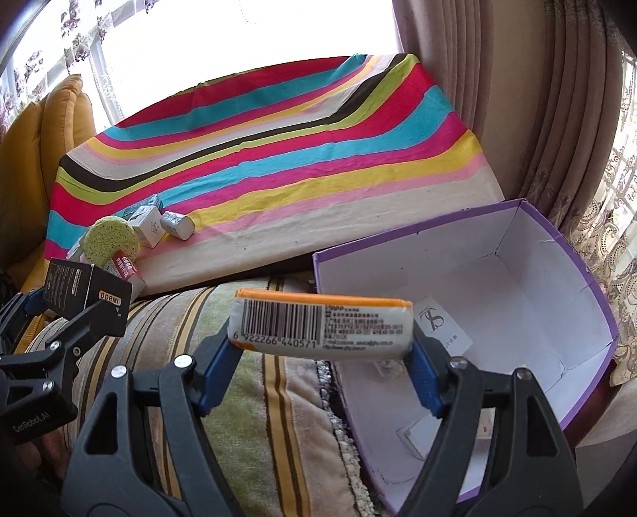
Q1. camera to point (323, 247) distance pls
Measure in inches. Roughly is fine. Spell it out.
A1. ten inches

Q2. Can you tell how much farther the camera is from point (184, 156) than from the striped plush cushion near (247, 398)? Measure in inches. Roughly is fine. Spell it out.
A2. fifteen inches

